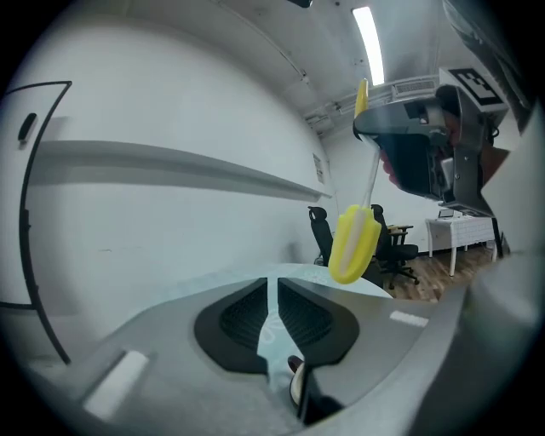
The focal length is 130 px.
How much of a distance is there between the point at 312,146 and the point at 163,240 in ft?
9.154

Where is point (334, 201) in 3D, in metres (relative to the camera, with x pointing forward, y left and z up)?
(2.921, -1.486, 0.339)

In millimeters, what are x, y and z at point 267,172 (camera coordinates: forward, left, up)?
(1174, 49, 407)

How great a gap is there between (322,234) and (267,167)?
0.874 metres

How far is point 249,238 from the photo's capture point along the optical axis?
110.7 cm

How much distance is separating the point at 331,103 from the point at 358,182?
177.1cm

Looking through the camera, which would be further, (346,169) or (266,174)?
(346,169)

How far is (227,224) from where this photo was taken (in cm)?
96.3

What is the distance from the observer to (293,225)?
169.1cm

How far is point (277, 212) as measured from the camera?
57.64 inches

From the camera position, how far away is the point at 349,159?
104.00 inches

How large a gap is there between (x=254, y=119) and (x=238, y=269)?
1402mm

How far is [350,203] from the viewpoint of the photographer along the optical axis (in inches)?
106.58

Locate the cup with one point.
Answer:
(295, 385)

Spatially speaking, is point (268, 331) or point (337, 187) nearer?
point (268, 331)

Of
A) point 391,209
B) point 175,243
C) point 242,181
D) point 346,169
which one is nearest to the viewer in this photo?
point 175,243

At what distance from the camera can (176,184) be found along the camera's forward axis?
697 mm

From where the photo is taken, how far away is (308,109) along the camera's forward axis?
210.6 centimetres
